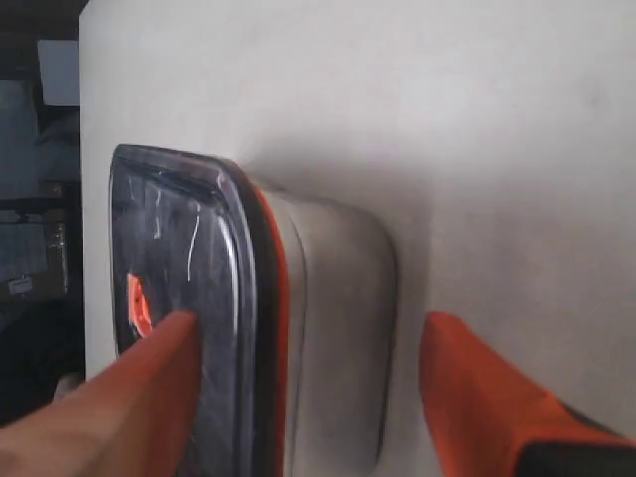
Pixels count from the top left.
- depth reading for the surface at x=368, y=28: 21.4 centimeters
- depth reading for the surface at x=16, y=284: 208.4 centimeters
- depth reading for the surface at x=356, y=107: 22.2 centimeters
- depth reading for the surface at x=356, y=350: 18.6 centimeters
- depth reading for the surface at x=143, y=408: 8.3 centimeters
